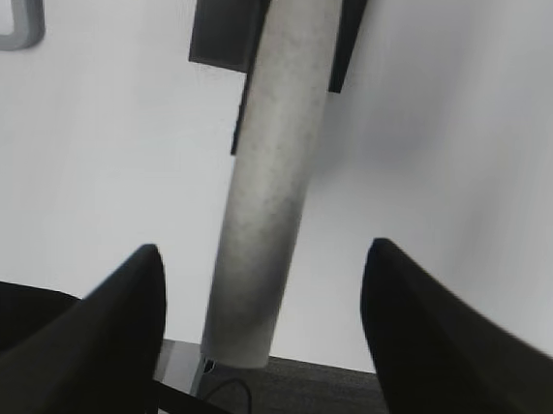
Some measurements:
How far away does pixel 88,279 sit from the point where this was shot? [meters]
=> approx. 0.297 m
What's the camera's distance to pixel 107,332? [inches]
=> approx. 3.2 in
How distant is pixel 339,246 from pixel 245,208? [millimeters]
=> approx. 189 mm
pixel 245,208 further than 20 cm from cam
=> nope
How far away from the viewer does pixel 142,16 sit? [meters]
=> approx. 0.221 m
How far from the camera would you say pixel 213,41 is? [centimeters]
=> approx. 22.3 cm
